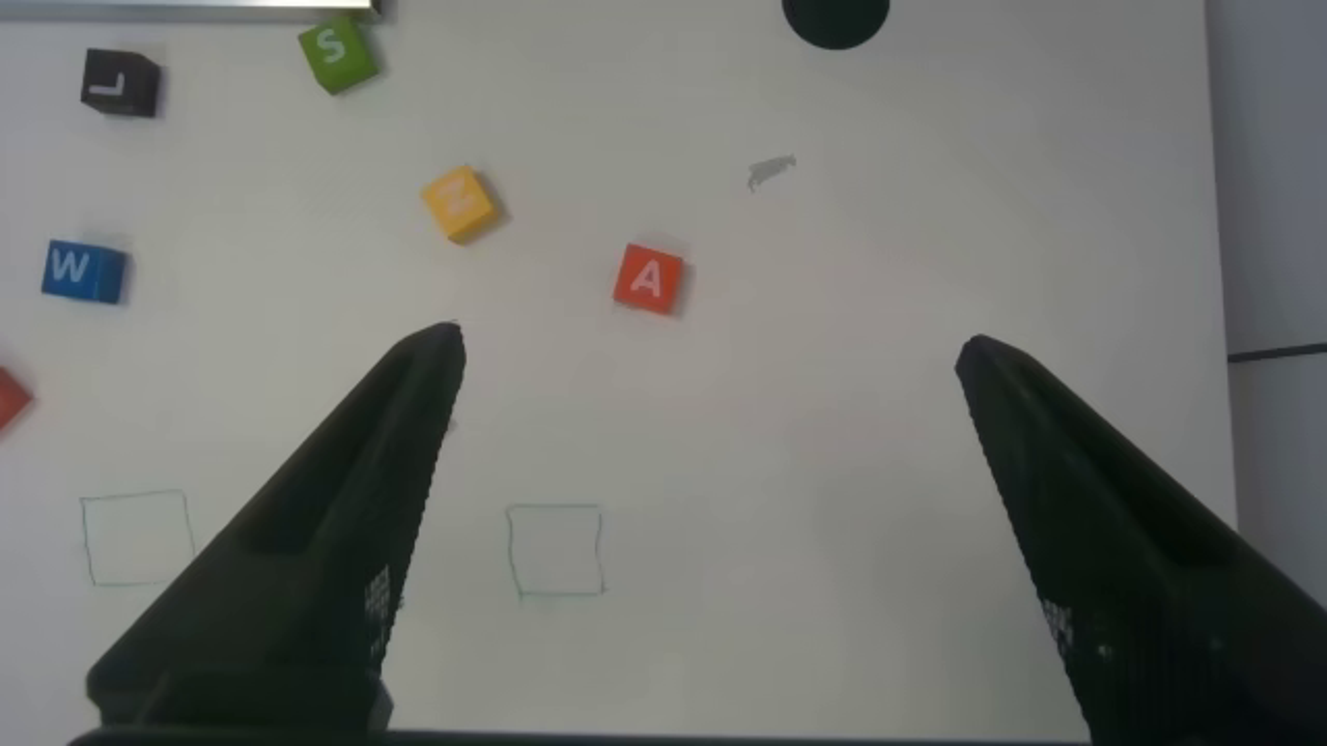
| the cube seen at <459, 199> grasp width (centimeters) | 3 |
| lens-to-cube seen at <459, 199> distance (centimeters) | 35 |
